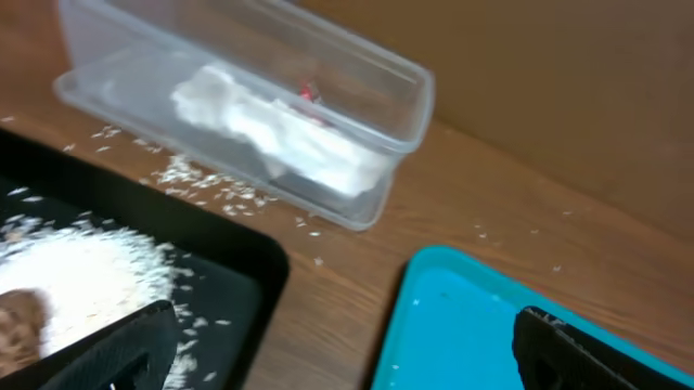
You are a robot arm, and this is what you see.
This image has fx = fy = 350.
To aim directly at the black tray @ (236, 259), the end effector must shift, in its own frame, down.
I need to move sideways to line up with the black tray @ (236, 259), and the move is 3.1 inches to the left.
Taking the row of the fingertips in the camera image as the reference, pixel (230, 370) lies below it.
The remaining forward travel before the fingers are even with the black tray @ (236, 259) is 5.3 inches.
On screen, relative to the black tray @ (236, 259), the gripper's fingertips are lower.
